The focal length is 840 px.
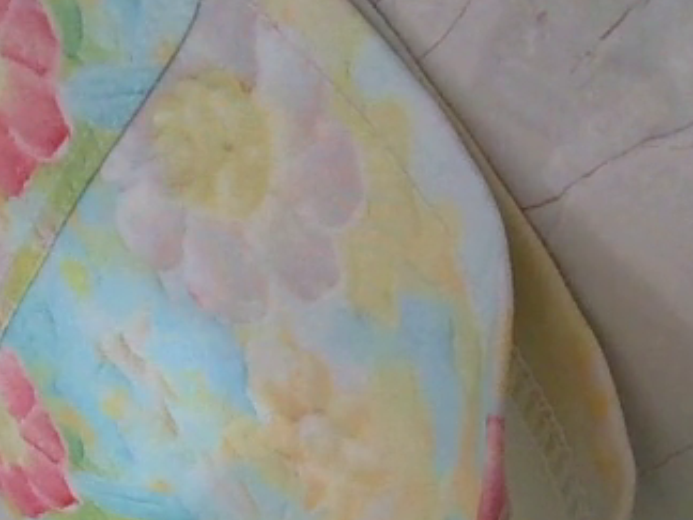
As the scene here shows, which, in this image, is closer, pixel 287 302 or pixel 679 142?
pixel 679 142

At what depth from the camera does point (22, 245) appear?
16.4 centimetres

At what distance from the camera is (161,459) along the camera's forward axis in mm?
161

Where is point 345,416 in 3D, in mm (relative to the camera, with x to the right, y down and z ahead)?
(0, 24, 128)

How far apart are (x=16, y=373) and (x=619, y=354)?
0.421ft

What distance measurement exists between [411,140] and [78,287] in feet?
0.253

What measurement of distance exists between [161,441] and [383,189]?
0.075 m

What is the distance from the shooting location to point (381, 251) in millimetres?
115

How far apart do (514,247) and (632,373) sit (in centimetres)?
2.0

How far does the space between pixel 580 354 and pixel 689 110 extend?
0.099 feet

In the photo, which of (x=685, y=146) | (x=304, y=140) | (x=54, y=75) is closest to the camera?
(x=685, y=146)

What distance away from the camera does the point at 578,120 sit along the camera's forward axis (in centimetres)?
9.1

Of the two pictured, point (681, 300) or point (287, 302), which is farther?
point (287, 302)

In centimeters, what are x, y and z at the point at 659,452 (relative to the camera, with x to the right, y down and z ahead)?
(3.6, 2.2, 9.3)

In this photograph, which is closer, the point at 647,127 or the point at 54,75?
the point at 647,127

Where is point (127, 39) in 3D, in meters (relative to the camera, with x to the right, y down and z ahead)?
(-0.033, -0.033, 0.136)

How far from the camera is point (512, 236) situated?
0.099 m

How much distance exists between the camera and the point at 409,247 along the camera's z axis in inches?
4.38

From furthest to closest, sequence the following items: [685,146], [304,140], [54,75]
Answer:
[54,75]
[304,140]
[685,146]

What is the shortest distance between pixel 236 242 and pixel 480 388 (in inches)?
1.82

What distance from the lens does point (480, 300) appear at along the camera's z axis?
0.339ft

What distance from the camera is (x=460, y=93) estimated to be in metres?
0.102

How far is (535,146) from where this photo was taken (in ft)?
0.314
